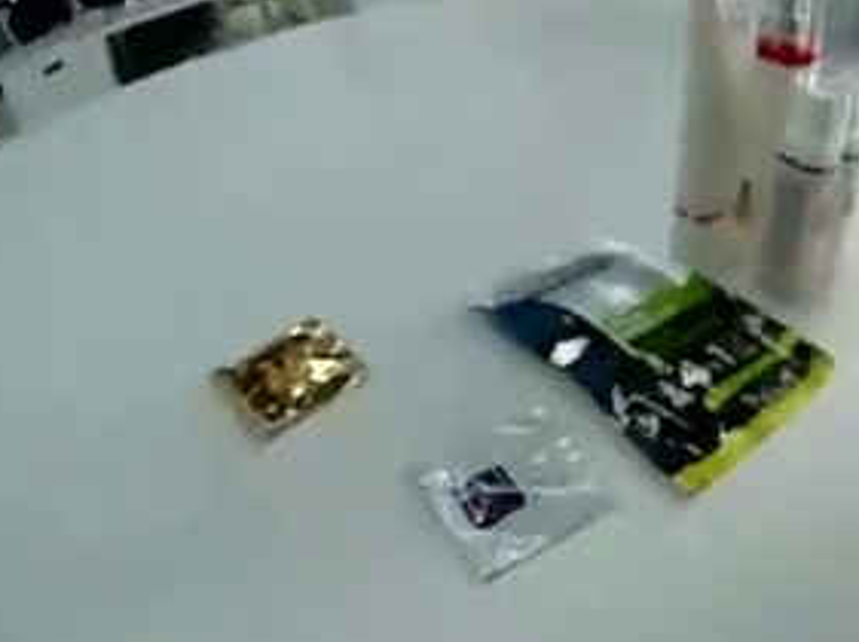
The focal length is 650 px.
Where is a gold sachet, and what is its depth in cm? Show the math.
Pixel: (291, 377)
Opposite edges: (246, 403), (343, 344)
Span in the image = √((343 - 246)² + (403 - 344)²) = 114 px
Real span ≈ 5.7 cm
Distance from the camera = focal length · real span / span in the image = 650 · 5.7 / 114 = 32.5 cm
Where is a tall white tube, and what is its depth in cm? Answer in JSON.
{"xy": [710, 84], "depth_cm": 27.2}
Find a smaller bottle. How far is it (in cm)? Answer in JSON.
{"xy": [811, 200], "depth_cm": 27.9}
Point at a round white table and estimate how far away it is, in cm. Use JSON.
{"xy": [175, 573], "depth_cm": 23.3}
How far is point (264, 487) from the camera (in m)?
0.262
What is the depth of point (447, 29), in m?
0.817
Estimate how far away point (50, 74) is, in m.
1.589
